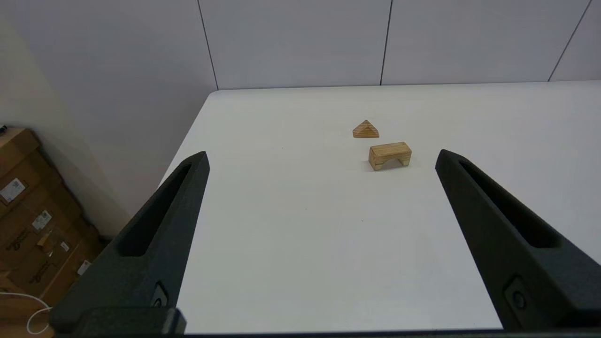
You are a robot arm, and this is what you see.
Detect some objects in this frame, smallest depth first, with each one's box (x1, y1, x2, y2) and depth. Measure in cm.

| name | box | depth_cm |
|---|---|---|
| wooden bridge block | [369, 142, 412, 170] | 47.1 |
| wooden triangle block | [353, 120, 379, 138] | 55.8 |
| brown cardboard box | [0, 170, 61, 244] | 84.0 |
| brown cardboard box | [0, 128, 39, 177] | 84.2 |
| brown cardboard box | [0, 151, 52, 216] | 86.0 |
| brown cardboard box | [0, 186, 81, 270] | 87.7 |
| brown cardboard box | [0, 247, 60, 297] | 93.6 |
| brown cardboard box | [40, 240, 96, 306] | 109.7 |

